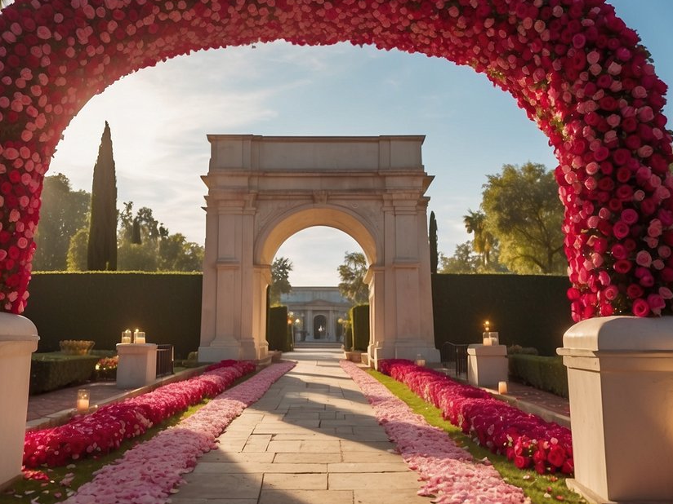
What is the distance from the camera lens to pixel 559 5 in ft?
14.9

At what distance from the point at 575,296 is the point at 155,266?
1666 inches

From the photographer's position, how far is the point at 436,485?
452 cm

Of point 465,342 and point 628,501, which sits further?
point 465,342

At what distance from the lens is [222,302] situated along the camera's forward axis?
18139mm

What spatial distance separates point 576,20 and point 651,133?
1065 millimetres

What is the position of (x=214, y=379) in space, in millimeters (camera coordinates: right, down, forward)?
(-2549, 2651, 11111)

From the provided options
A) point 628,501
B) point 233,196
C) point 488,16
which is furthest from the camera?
point 233,196

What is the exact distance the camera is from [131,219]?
178 feet

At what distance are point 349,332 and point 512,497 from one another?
33.7m

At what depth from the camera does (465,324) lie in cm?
2115

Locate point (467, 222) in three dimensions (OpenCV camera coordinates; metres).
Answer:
(11.62, -2.70, 50.05)

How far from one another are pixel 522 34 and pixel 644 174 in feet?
4.94

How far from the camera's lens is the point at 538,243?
110 feet

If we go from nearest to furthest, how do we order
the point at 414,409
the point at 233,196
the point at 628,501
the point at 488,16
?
1. the point at 628,501
2. the point at 488,16
3. the point at 414,409
4. the point at 233,196

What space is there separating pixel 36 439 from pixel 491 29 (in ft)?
18.6

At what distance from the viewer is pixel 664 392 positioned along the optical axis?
3.83 metres

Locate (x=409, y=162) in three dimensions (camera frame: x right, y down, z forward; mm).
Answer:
(2524, -3157, 19398)

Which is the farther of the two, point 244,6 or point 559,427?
point 559,427

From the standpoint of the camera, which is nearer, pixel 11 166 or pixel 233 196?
pixel 11 166

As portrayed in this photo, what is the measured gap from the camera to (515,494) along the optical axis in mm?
4189

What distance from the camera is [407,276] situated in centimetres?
1871

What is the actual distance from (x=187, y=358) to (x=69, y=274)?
17.8 ft
